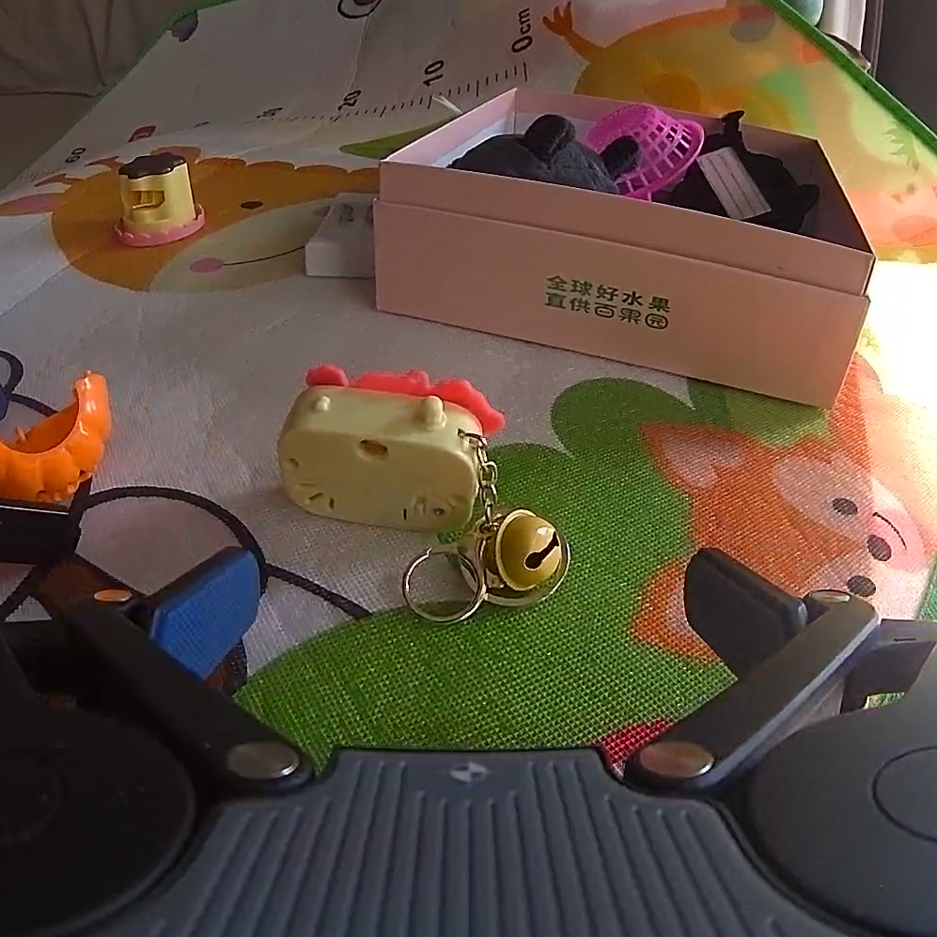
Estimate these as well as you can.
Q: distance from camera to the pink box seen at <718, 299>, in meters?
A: I'd say 0.252 m.
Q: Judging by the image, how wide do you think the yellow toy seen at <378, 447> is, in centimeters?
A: Close to 5.3 cm.
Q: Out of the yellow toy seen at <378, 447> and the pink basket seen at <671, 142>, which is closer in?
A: Going with the yellow toy.
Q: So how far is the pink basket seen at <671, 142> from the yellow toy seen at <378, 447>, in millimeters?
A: It's about 262 mm.
